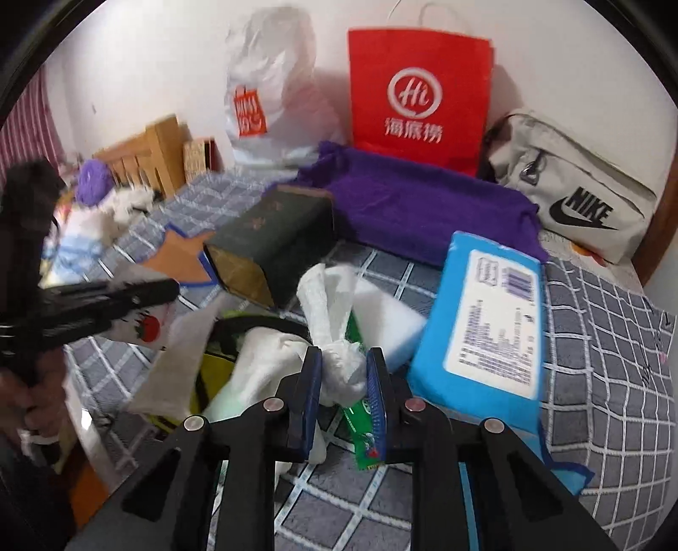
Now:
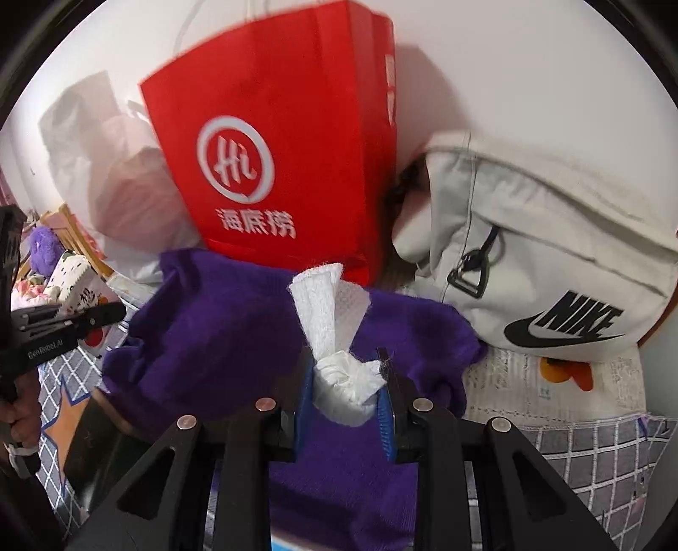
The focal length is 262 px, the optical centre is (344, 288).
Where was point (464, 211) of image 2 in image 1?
[526, 145]
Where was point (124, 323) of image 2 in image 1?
[266, 185]
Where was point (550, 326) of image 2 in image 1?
[572, 208]
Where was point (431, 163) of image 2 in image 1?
[513, 120]
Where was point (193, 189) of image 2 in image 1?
[370, 103]
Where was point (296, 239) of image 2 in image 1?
[438, 143]
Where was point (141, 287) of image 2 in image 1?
[279, 169]
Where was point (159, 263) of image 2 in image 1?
[317, 147]
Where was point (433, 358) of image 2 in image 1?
[518, 207]
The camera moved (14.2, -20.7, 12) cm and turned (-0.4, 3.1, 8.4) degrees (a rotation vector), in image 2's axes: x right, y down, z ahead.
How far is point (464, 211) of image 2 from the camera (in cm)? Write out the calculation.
Match in image 1: (526, 145)
Lens distortion: too large to triangulate
Depth by eye ~ 17.9 cm
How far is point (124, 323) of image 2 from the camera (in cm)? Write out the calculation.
Match in image 1: (266, 185)
Lens distortion: too large to triangulate
Depth by eye ~ 27.9 cm
